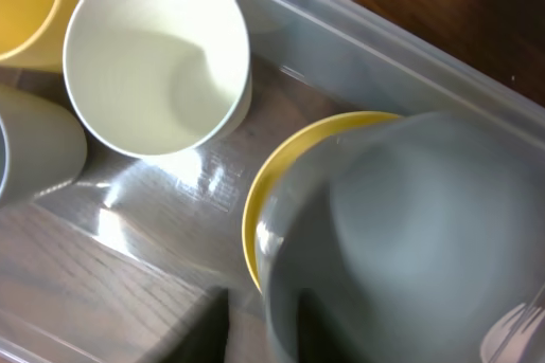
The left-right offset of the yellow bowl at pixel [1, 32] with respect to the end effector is 5.3 in left.
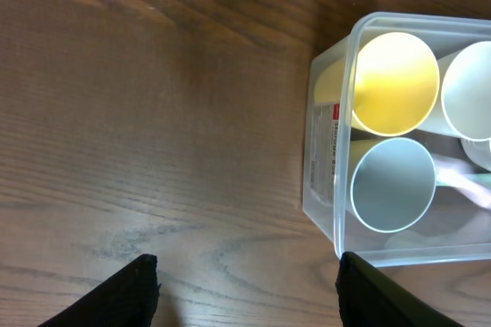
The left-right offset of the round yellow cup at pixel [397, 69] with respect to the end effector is 5.2 in right.
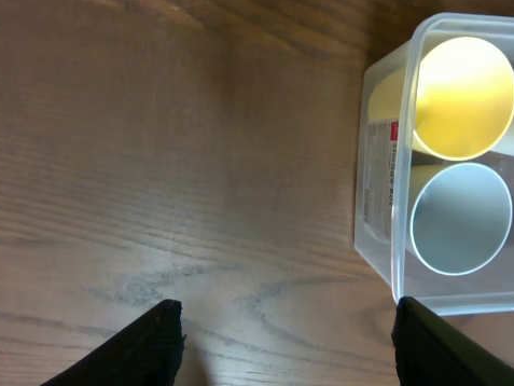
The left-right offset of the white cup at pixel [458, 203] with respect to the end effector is 5.5 in right.
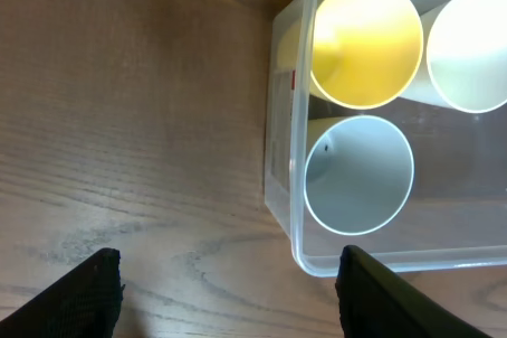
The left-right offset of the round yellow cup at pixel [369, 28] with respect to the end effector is 4.3 in right.
